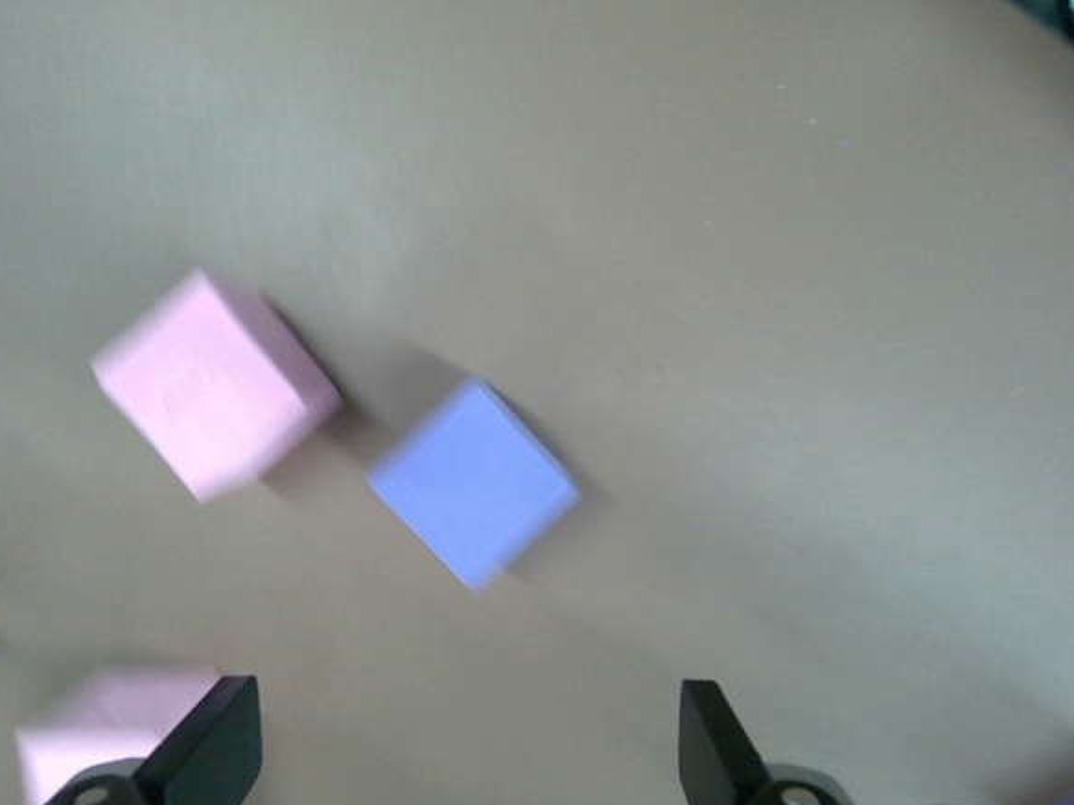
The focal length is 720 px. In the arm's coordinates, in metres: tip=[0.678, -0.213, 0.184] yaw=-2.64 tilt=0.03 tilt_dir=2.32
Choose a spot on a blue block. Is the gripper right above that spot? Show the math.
Blue block: at (468, 479)
Where the gripper would land: (487, 564)
Error right in the image ≈ -0.007 m
Error up in the image ≈ 0.036 m
Image right, in the arm's axes = (cos(yaw), sin(yaw)) = (cos(-2.64), sin(-2.64)) = (-0.877, -0.481)
Image up, in the arm's axes = (-sin(yaw), cos(yaw)) = (0.481, -0.877)
Move = error right × image right + error up × image up = -0.007 × (-0.877, -0.481) + 0.036 × (0.481, -0.877) = (0.023, -0.028) m
Target = tip + move = (0.678, -0.213) + (0.023, -0.028) = (0.701, -0.241) m
Length of the move = √(0.023² + (-0.028)²) = 0.036 m
Lined up (within 0.02 m)? 0.036 ≥ 0.02, so no
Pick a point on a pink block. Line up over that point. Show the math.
Pink block: at (210, 376)
Where the gripper would land: (487, 564)
Error right in the image ≈ -0.108 m
Error up in the image ≈ 0.080 m
Image right, in the arm's axes = (cos(yaw), sin(yaw)) = (cos(-2.64), sin(-2.64)) = (-0.877, -0.481)
Image up, in the arm's axes = (-sin(yaw), cos(yaw)) = (0.481, -0.877)
Move = error right × image right + error up × image up = -0.108 × (-0.877, -0.481) + 0.080 × (0.481, -0.877) = (0.133, -0.018) m
Target = tip + move = (0.678, -0.213) + (0.133, -0.018) = (0.811, -0.231) m
Length of the move = √(0.133² + (-0.018)²) = 0.134 m
Already lined up (within 0.02 m)? 0.134 ≥ 0.02, so no
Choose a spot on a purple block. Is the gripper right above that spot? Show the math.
Purple block: at (116, 717)
Where the gripper would land: (487, 564)
Error right in the image ≈ -0.170 m
Error up in the image ≈ -0.073 m
Image right, in the arm's axes = (cos(yaw), sin(yaw)) = (cos(-2.64), sin(-2.64)) = (-0.877, -0.481)
Image up, in the arm's axes = (-sin(yaw), cos(yaw)) = (0.481, -0.877)
Move = error right × image right + error up × image up = -0.170 × (-0.877, -0.481) + (-0.073) × (0.481, -0.877) = (0.114, 0.146) m
Target = tip + move = (0.678, -0.213) + (0.114, 0.146) = (0.792, -0.067) m
Length of the move = √(0.114² + 0.146²) = 0.185 m
Lined up (within 0.02 m)? 0.185 ≥ 0.02, so no
